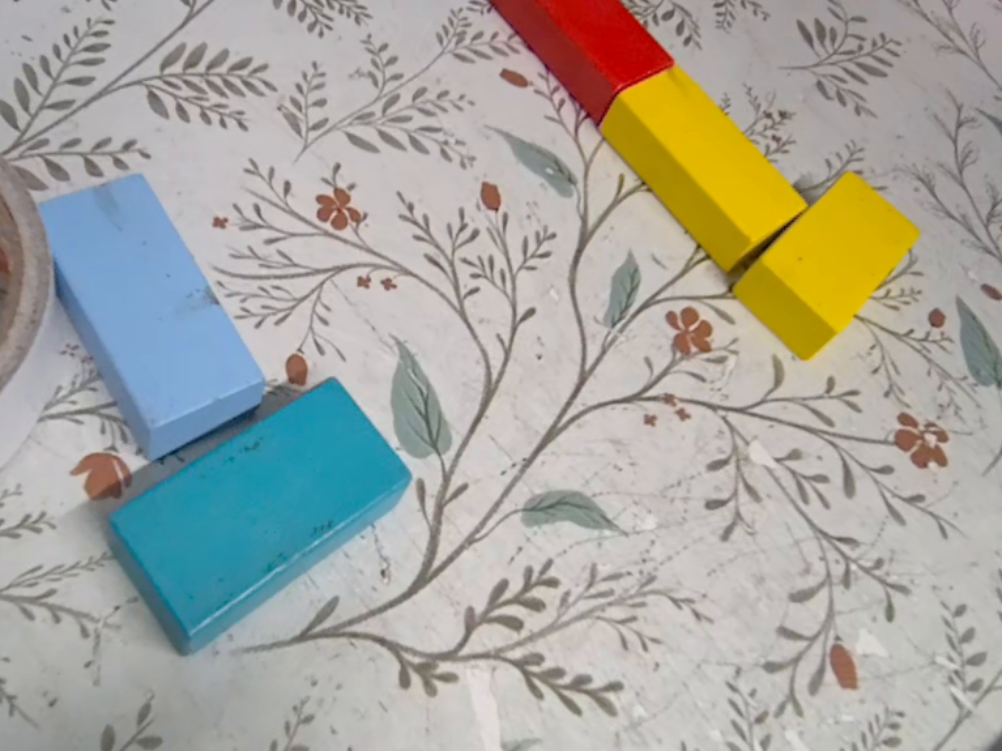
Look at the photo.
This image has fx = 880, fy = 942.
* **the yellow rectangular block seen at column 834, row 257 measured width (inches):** 1
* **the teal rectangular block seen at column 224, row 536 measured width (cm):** 3
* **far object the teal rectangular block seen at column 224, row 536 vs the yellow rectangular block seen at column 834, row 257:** yellow rectangular block
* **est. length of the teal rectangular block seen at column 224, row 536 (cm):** 6
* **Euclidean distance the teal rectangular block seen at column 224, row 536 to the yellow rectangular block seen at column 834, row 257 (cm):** 20
